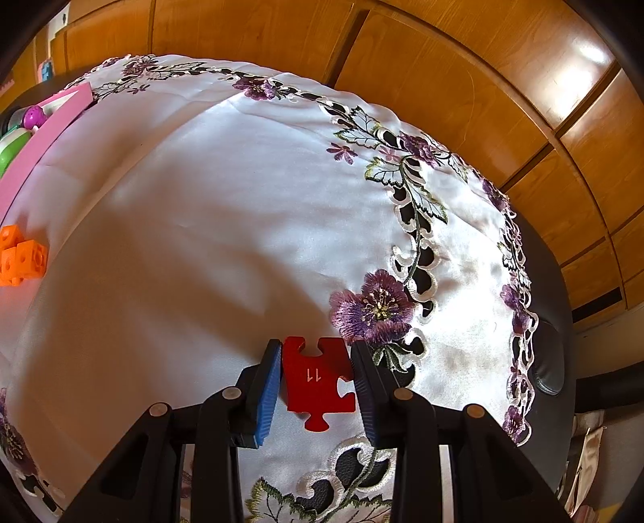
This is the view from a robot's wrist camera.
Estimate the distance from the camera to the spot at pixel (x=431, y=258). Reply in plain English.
187 mm from the camera.
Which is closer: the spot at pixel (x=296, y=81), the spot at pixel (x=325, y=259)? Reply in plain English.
That's the spot at pixel (x=325, y=259).
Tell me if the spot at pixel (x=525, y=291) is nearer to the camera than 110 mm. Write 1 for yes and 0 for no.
0
